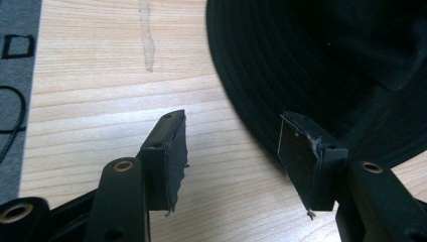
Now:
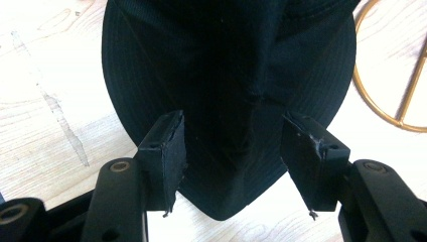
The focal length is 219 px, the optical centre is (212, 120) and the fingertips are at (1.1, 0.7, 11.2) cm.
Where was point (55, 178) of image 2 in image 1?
[106, 70]
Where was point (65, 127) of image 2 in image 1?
[145, 28]
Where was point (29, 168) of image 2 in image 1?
[83, 50]
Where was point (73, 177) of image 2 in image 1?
[126, 77]
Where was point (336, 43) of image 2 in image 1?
out of view
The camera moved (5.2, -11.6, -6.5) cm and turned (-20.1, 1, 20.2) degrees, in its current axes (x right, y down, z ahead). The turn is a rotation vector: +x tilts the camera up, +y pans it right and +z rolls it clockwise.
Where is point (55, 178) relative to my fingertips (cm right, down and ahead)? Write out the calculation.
Same point in image 1: (106, 70)
Lens distortion: small
With the camera's turn undone = (106, 70) rotated by (20.1, -1, -20.2) degrees = (61, 29)
Disparity in y = 29 − 178 = -149 px
Pixels from centre = 29 − 120 = -91 px
Depth = (focal length × move down − pixels from centre × move ahead) / disparity = (219 × (-11.6) − (-91) × (-6.5)) / (-149) = (-2540.4 − 591.5) / (-149) = -3131.9 / (-149) = 21.0 cm
Right of the camera ≈ -15.2 cm
Down from the camera ≈ 5.7 cm
Offset = (right, down, depth) − fingertips = (-15.2, 5.7, 21.0) − (1.1, 0.7, 11.2) = (-16.3, 5.0, 9.8) cm
Between the fingers? no
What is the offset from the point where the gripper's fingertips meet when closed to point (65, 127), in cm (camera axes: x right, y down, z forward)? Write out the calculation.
Same point in image 1: (145, 28)
Lens distortion: small
With the camera's turn undone = (145, 28) rotated by (20.1, -1, -20.2) degrees = (75, -42)
Disparity in y = -42 − 127 = -169 px
Pixels from centre = -42 − 120 = -162 px
Depth = (focal length × move down − pixels from centre × move ahead) / disparity = (219 × (-11.6) − (-162) × (-6.5)) / (-169) = (-2540.4 − 1053) / (-169) = -3593.4 / (-169) = 21.3 cm
Right of the camera ≈ -14.5 cm
Down from the camera ≈ 0.7 cm
Offset = (right, down, depth) − fingertips = (-14.5, 0.7, 21.3) − (1.1, 0.7, 11.2) = (-15.6, 0.0, 10.1) cm
Between the fingers? no
